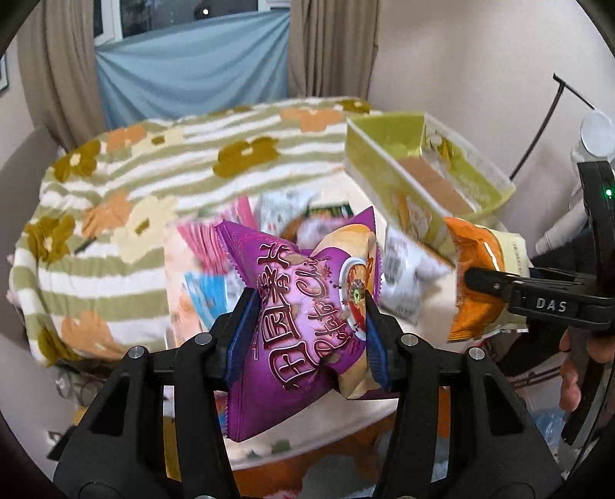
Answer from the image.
[request] Please report the distance between the lens and the spot at pixel (188, 256). Answer in mm. Digits only.
[reply] 381
[request] What is the depth value of the spot at pixel (158, 114) in mm? Digits only.
[reply] 1115
[request] Is the spot at pixel (495, 319) farther from the camera than the spot at pixel (163, 211)?
[reply] no
[request] Camera-to-spot at pixel (426, 197) range in mm? Digits only.
[reply] 306
